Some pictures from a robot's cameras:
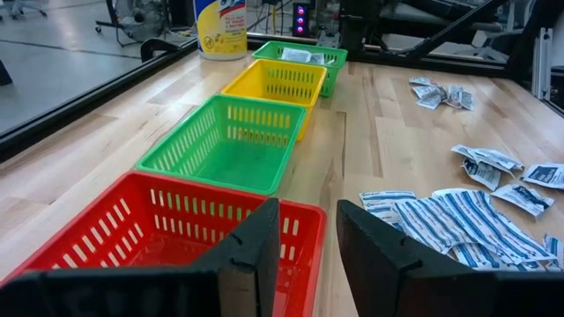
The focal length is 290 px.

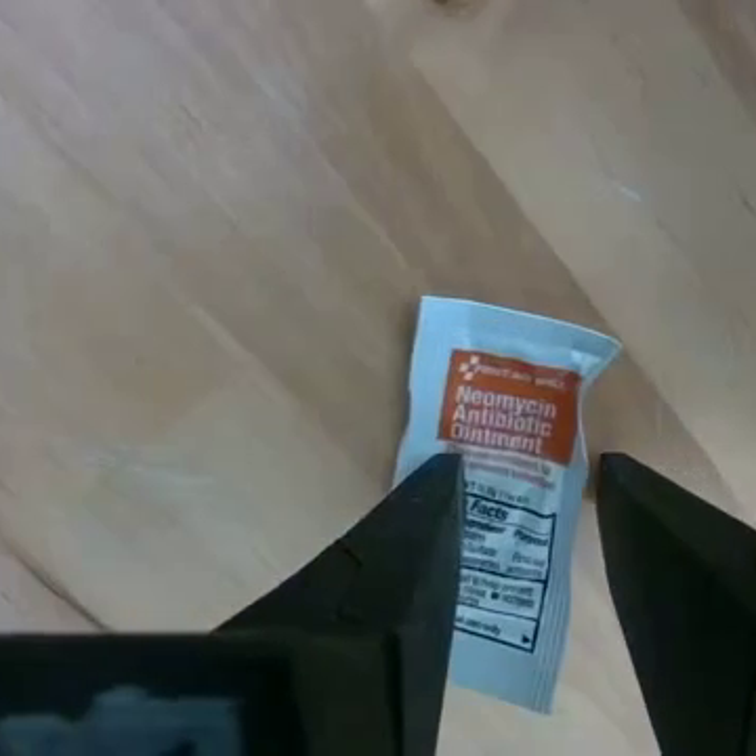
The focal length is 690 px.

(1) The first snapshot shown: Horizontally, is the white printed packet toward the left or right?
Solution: right
